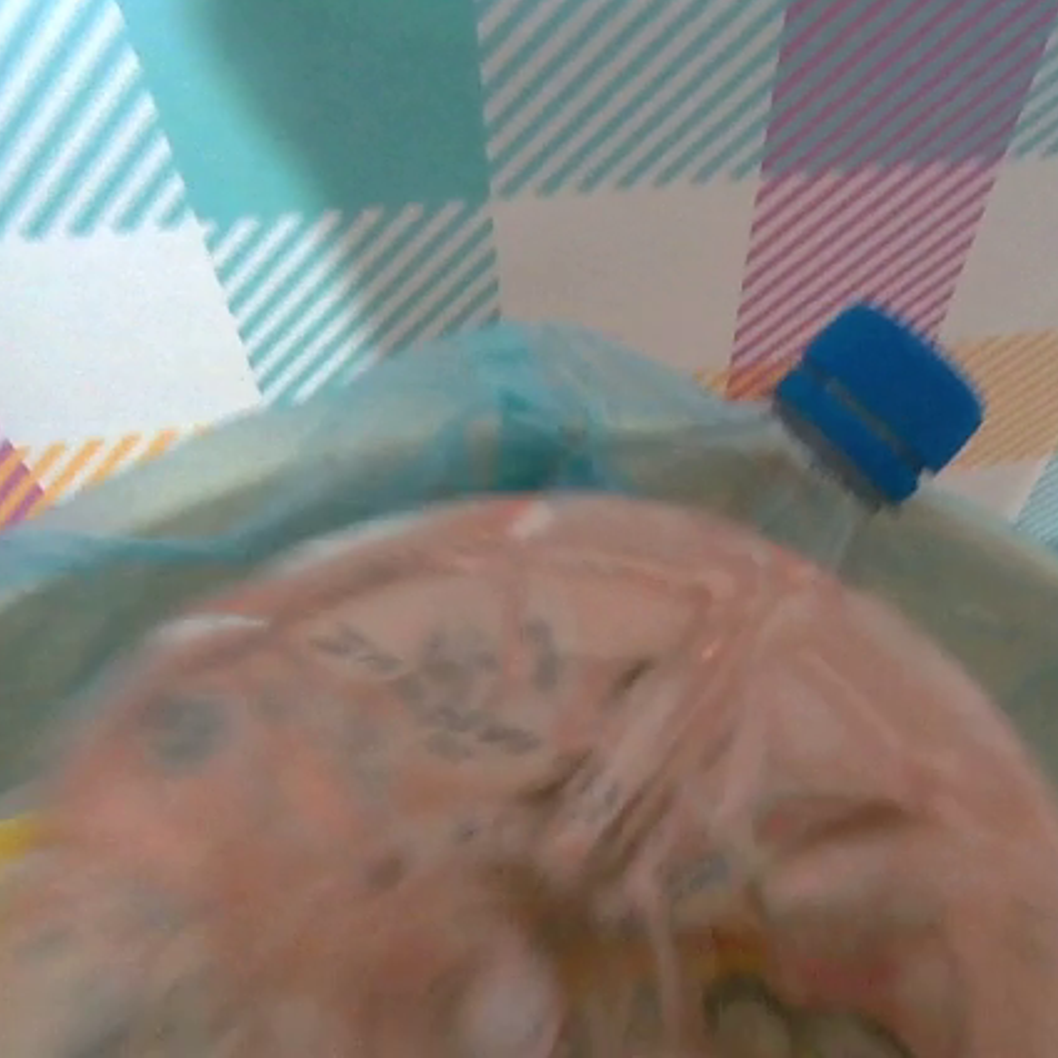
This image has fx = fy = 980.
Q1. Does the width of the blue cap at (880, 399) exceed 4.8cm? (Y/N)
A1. N.

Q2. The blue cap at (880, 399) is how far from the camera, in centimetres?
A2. 16.0

